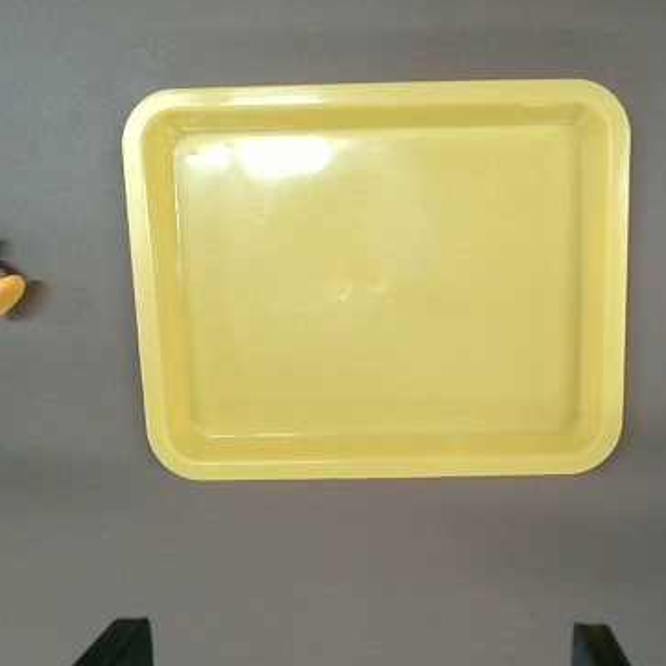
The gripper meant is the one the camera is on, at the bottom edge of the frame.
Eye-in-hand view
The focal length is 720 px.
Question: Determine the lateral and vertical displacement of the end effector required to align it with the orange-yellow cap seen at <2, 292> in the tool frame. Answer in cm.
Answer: The gripper should go 27.2 cm left and 8.1 cm up.

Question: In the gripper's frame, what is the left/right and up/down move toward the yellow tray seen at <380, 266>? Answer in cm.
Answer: The alignment correction needed for the yellow tray seen at <380, 266> in the gripper's frame is 1.1 cm left and 9.9 cm up.

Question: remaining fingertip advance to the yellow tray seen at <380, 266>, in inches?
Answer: Close to 14.0 in.

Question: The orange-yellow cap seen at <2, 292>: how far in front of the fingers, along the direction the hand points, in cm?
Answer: Approx. 34.0 cm.

